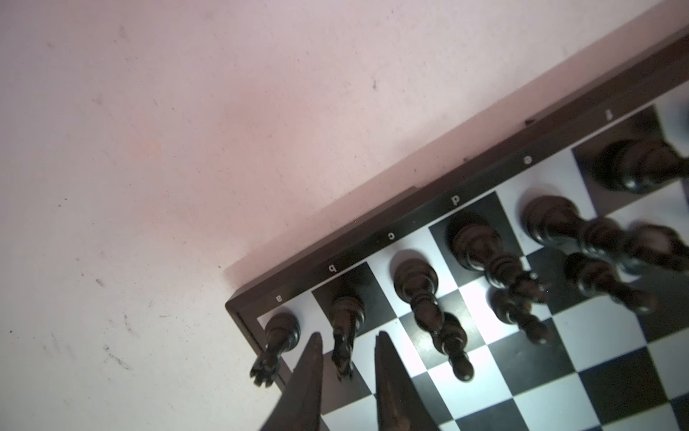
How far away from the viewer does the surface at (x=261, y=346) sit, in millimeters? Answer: 128
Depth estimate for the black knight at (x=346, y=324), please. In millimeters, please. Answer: 103
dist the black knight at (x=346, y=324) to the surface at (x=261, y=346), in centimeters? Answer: 5.6
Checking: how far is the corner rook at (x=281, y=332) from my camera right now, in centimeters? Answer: 11.5
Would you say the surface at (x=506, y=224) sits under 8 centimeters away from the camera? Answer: nope
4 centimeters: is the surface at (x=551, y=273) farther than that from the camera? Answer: yep
